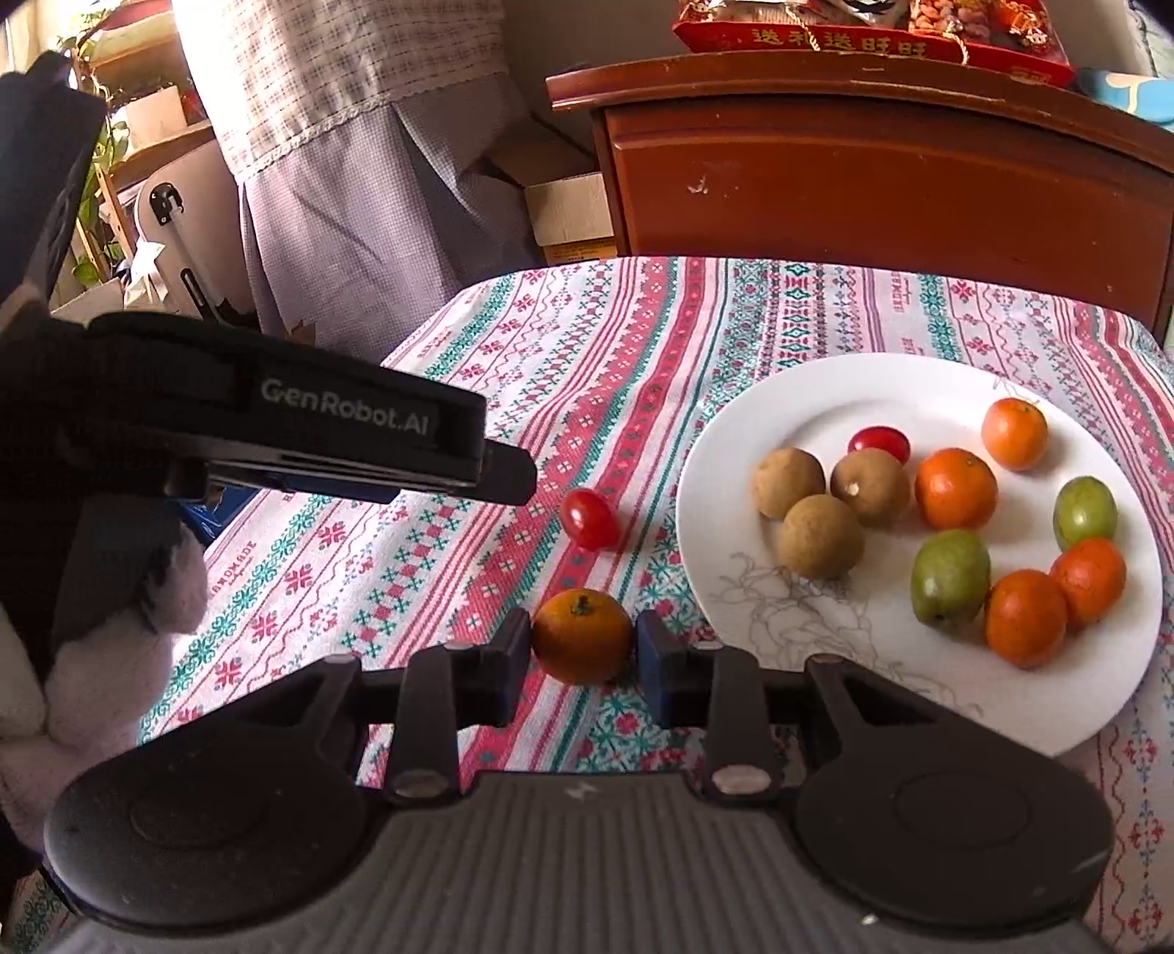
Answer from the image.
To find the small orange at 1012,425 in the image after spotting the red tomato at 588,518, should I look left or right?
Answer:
Right.
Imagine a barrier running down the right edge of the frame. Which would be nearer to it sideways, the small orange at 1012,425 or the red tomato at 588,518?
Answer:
The small orange.
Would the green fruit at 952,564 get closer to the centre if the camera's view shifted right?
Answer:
Yes.
